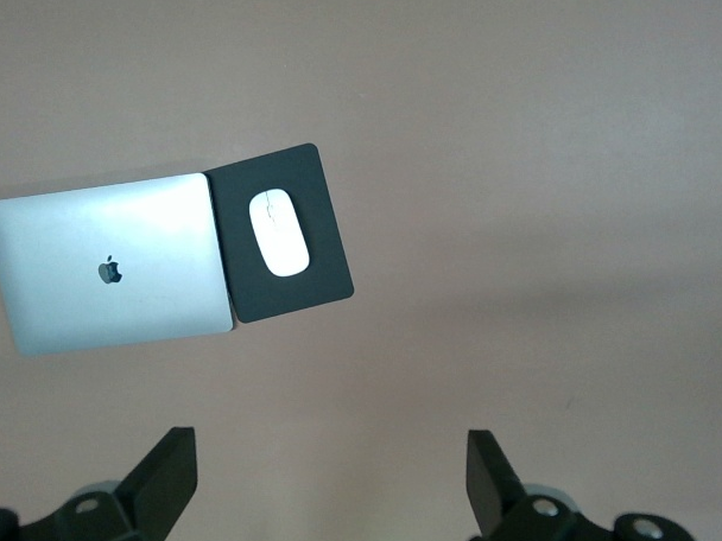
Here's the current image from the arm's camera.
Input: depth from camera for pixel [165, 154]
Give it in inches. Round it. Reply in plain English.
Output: From the lens, pixel [165, 154] is about 23in away.
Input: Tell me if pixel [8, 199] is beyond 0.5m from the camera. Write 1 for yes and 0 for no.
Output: 1
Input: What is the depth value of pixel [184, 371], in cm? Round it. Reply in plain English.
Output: Looking through the camera, pixel [184, 371] is about 64cm away.
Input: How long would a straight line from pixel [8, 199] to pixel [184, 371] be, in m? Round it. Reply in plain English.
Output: Pixel [8, 199] and pixel [184, 371] sit about 0.32m from each other.
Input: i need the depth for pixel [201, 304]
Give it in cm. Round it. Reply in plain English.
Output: In camera coordinates, pixel [201, 304] has a depth of 61cm.
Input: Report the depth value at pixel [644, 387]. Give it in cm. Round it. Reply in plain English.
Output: The range from the camera to pixel [644, 387] is 64cm.
